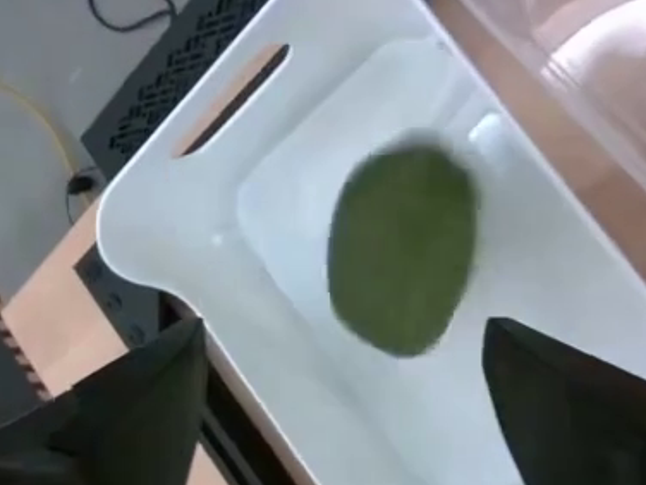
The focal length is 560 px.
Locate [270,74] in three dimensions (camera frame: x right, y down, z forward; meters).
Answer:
(-0.019, -0.059, 0.195)

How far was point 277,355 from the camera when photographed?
234 mm

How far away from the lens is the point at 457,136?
0.725 feet

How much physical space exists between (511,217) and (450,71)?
0.06 meters

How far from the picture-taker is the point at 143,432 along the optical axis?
0.07m

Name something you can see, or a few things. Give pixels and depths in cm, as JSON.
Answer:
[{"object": "white basket", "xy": [253, 193], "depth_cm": 26.1}, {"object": "green lime", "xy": [402, 251], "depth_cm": 23.8}]

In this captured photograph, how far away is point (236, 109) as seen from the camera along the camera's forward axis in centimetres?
20.2

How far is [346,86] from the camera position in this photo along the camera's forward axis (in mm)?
234

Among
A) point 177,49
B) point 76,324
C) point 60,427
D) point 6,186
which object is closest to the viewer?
point 60,427

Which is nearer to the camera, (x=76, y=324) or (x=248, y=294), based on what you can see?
(x=248, y=294)

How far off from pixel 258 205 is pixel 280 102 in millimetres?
57

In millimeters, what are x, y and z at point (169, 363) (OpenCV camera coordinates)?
(-23, 18, 83)

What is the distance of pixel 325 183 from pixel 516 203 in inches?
3.13

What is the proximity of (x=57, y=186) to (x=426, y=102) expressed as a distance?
154.9 cm

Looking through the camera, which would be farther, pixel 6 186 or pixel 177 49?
pixel 6 186

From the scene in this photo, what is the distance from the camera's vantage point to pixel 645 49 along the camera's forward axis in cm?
19.5

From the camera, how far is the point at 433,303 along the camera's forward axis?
0.24 metres

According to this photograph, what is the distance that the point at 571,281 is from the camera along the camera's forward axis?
215 mm
